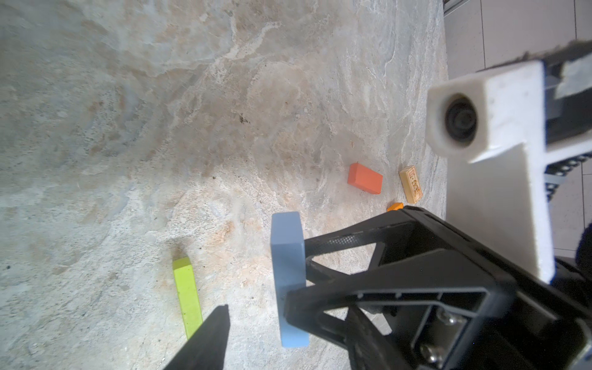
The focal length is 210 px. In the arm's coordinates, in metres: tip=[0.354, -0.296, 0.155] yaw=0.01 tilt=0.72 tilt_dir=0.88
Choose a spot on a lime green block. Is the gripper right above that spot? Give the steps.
Lime green block: at (182, 265)
Going straight down, the gripper lands at: (284, 317)
Error right in the image ≈ -0.033 m
Error up in the image ≈ 0.001 m
Image right, in the arm's axes = (cos(yaw), sin(yaw)) = (cos(0.01), sin(0.01)) = (1.000, 0.010)
Image up, in the arm's axes = (-sin(yaw), cos(yaw)) = (-0.010, 1.000)
Move = error right · image right + error up · image up = -0.033 · (1.000, 0.010) + 0.001 · (-0.010, 1.000) = (-0.033, 0.001) m
Target = tip + move = (0.354, -0.296) + (-0.033, 0.001) = (0.321, -0.295) m
Distance to move = √((-0.033)² + 0.001²) = 0.033 m
Lined up (within 0.02 m)? 0.033 ≥ 0.02, so no
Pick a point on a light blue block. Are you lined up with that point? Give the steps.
Light blue block: at (288, 261)
Going straight down, the gripper lands at: (284, 317)
Error right in the image ≈ 0.001 m
Error up in the image ≈ 0.024 m
Image right, in the arm's axes = (cos(yaw), sin(yaw)) = (cos(0.01), sin(0.01)) = (1.000, 0.010)
Image up, in the arm's axes = (-sin(yaw), cos(yaw)) = (-0.010, 1.000)
Move = error right · image right + error up · image up = 0.001 · (1.000, 0.010) + 0.024 · (-0.010, 1.000) = (0.001, 0.024) m
Target = tip + move = (0.354, -0.296) + (0.001, 0.024) = (0.355, -0.272) m
Distance to move = √(0.001² + 0.024²) = 0.024 m
Lined up (within 0.02 m)? 0.024 ≥ 0.02, so no
